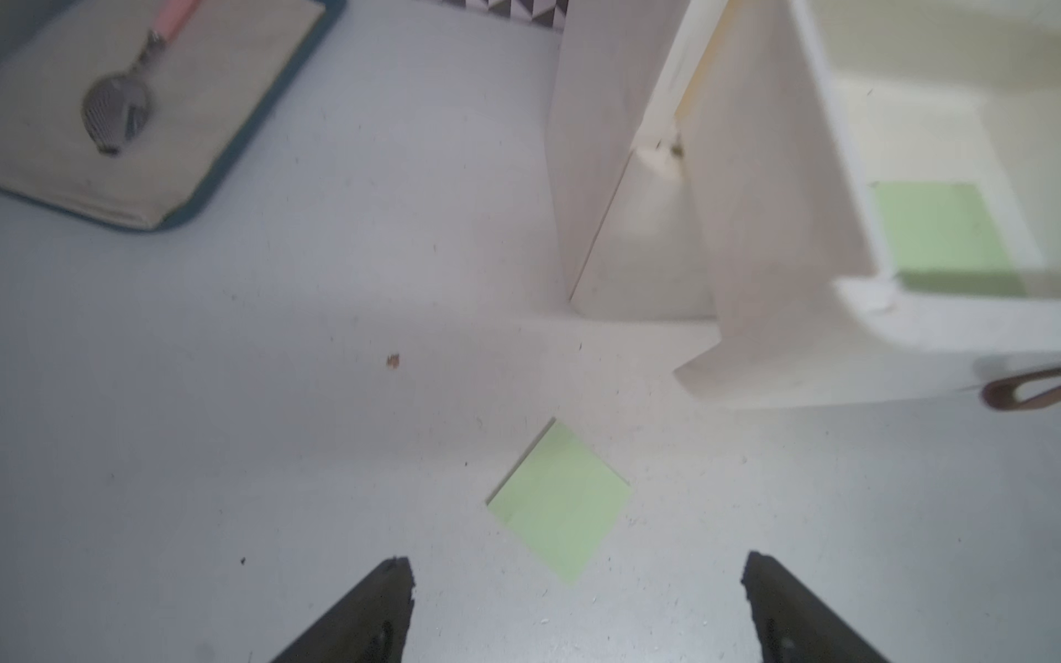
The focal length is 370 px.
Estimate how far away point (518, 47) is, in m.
0.418
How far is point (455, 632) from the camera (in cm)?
24.0
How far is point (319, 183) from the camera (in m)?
0.312
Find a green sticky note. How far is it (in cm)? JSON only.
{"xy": [561, 498], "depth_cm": 27.7}
